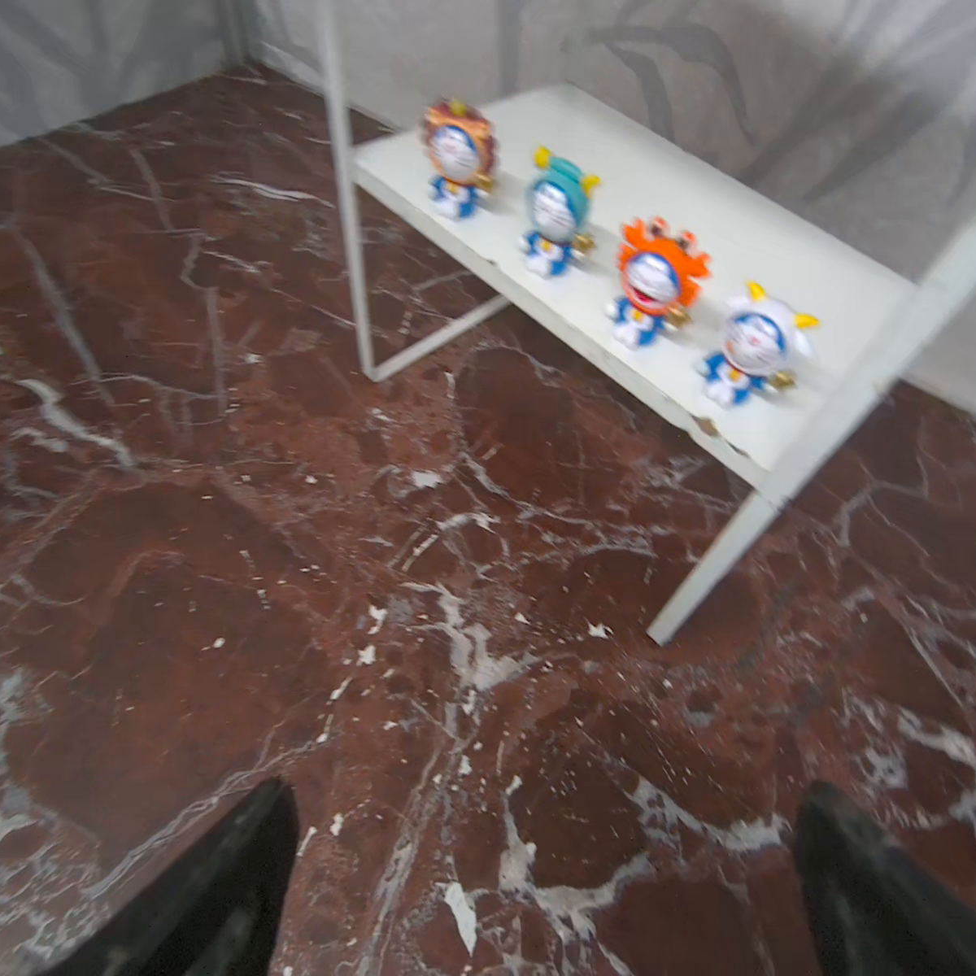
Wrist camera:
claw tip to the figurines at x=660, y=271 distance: 19.9 centimetres
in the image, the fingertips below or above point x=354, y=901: above
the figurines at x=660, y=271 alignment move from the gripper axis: right by 5.4 centimetres and up by 6.1 centimetres
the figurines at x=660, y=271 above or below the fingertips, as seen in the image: above
